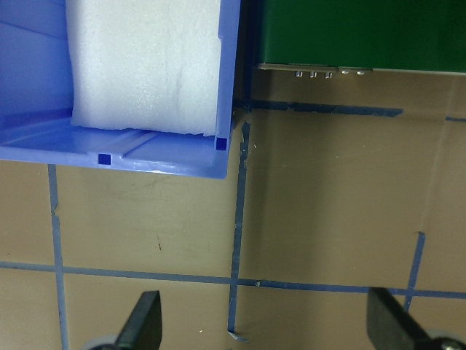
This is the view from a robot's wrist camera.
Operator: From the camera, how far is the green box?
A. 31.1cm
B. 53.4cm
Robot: A
